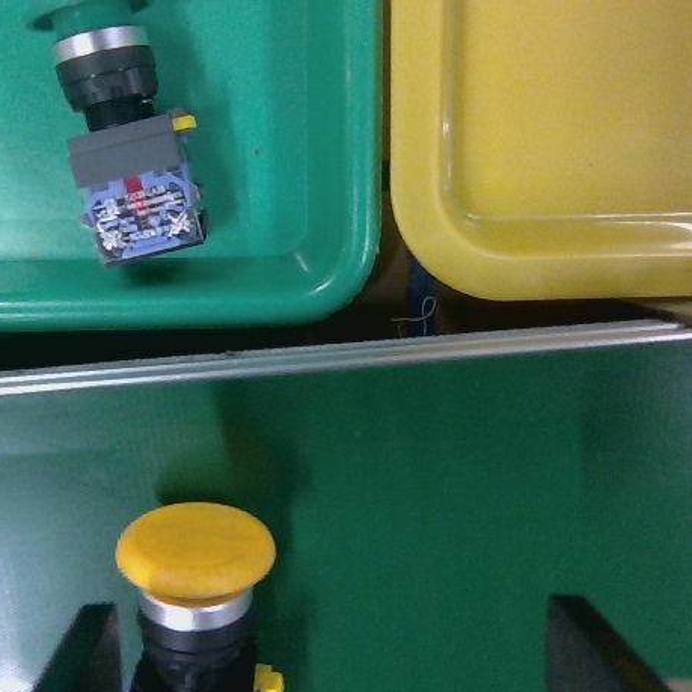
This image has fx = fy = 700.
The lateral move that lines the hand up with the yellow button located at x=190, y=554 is 3.2 centimeters to the left.
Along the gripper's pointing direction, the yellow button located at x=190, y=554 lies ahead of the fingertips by 0.8 centimeters.
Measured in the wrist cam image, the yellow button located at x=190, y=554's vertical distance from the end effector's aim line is 1.1 centimeters up.
